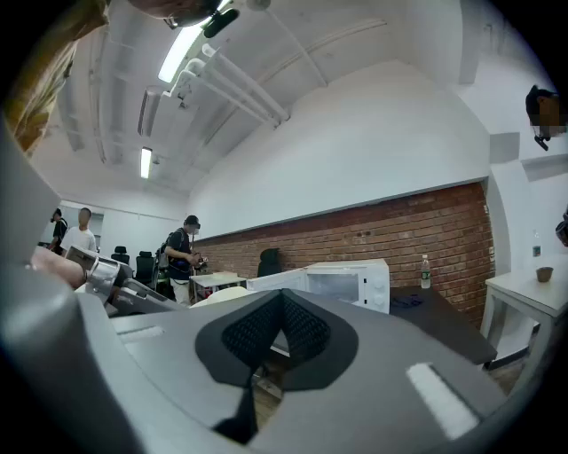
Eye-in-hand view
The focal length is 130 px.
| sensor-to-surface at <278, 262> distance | 1.29 meters |
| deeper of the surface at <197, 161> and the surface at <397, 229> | the surface at <197, 161> |
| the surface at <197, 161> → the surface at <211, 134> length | 0.94 meters |
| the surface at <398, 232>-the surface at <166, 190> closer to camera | the surface at <398, 232> |
